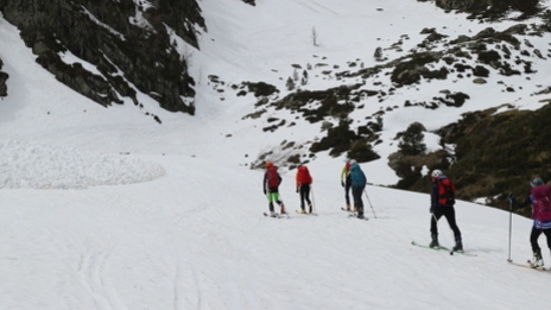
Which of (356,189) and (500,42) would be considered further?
(500,42)

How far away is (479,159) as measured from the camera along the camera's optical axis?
2773 cm

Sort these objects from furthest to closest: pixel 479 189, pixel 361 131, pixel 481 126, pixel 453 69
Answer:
pixel 453 69, pixel 361 131, pixel 481 126, pixel 479 189

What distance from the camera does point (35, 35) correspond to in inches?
2466

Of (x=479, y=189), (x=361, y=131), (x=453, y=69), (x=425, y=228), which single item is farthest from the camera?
(x=453, y=69)

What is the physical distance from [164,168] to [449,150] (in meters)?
20.9

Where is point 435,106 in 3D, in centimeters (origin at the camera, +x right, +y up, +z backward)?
(1552, 470, -4359)

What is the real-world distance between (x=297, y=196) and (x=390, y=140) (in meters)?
15.8

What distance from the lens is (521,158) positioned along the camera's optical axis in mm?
25298

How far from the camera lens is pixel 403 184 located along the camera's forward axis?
100 ft

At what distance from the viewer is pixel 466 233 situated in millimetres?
15542

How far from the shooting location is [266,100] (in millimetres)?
66577

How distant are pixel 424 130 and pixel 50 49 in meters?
47.5

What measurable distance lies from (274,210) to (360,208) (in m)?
3.91

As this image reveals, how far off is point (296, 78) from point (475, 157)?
1834 inches

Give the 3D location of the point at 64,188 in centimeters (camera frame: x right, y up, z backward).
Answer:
(-1046, -164, -2559)

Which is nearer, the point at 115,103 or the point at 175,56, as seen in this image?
the point at 115,103

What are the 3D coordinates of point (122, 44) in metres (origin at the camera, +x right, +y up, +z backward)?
(-21.23, 15.77, -69.76)

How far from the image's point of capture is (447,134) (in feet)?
120

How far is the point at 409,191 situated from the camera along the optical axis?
2676 cm

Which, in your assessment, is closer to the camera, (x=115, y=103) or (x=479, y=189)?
(x=479, y=189)

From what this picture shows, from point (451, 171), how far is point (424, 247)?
55.2 ft

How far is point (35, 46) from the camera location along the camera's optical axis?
61.7m
